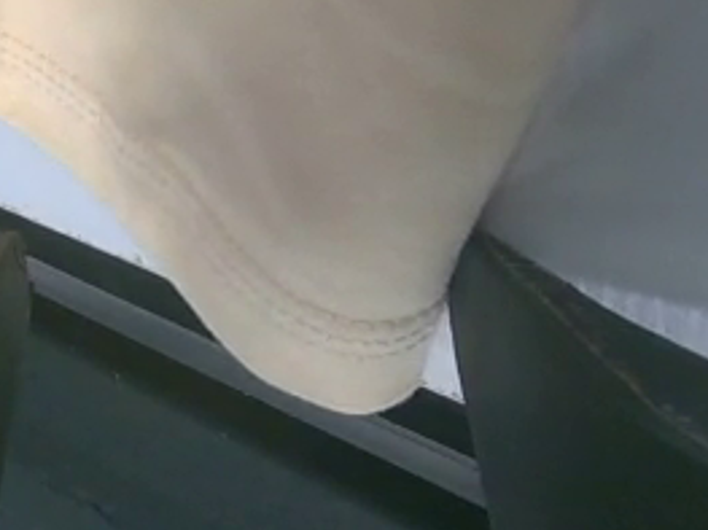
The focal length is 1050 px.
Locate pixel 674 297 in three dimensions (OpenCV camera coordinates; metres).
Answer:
(0.039, 0.004, 0.136)

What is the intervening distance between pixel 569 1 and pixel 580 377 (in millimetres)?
42

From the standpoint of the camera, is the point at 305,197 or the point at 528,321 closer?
the point at 528,321

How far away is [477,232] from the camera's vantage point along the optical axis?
0.144 meters

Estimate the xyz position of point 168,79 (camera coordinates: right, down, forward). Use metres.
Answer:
(-0.028, -0.028, 0.154)

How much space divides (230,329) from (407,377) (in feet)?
0.091

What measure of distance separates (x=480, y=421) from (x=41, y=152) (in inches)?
4.18

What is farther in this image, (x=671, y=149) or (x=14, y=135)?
(x=14, y=135)

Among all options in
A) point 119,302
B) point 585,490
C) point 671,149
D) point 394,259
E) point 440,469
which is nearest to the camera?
point 585,490

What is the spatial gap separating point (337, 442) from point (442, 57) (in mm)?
102

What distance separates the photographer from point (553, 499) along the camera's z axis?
108 mm

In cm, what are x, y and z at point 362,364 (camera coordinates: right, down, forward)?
(0.1, 1.4, 15.4)

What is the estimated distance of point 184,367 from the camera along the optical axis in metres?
0.225

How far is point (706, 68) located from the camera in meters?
0.114

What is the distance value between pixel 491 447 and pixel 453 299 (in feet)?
0.094

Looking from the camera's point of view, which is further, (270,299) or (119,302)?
(119,302)

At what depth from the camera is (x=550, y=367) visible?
0.106m

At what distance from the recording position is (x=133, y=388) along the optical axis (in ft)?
0.761

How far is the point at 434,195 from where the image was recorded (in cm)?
13.7

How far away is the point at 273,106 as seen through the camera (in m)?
0.144

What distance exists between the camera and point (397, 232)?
0.142 m

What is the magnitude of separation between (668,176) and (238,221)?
6.2 cm

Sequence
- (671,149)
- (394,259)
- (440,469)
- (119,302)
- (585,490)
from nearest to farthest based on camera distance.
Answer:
(585,490)
(671,149)
(394,259)
(440,469)
(119,302)
